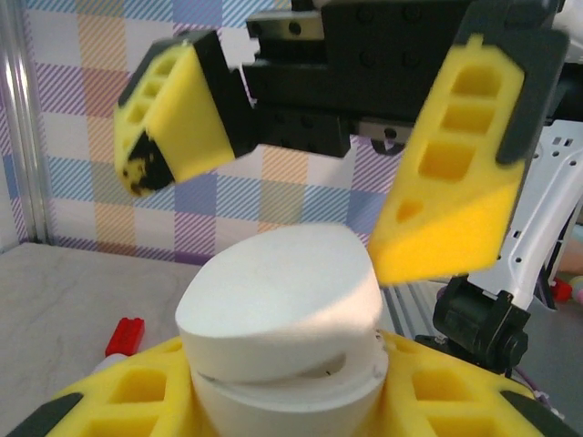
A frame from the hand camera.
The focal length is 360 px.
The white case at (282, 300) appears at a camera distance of 6.0 centimeters.
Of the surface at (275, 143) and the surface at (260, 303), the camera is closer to the surface at (260, 303).
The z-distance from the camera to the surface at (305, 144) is 17.6 centimeters.
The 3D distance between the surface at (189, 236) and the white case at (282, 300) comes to 72.8 centimeters.
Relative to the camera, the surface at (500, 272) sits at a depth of 36.3 centimeters.
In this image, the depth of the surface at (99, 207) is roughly 75.4 centimeters.
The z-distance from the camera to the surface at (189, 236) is 75.8 centimeters.
